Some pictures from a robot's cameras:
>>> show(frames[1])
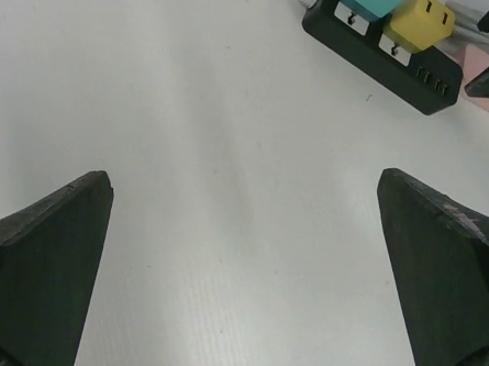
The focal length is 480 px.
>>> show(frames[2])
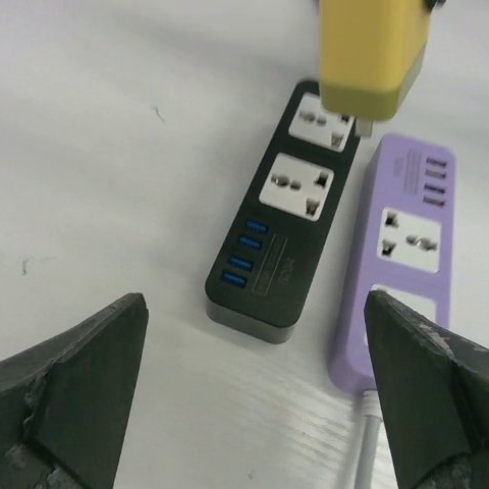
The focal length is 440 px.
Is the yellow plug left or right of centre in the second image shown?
Right
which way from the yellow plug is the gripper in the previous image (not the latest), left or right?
Left
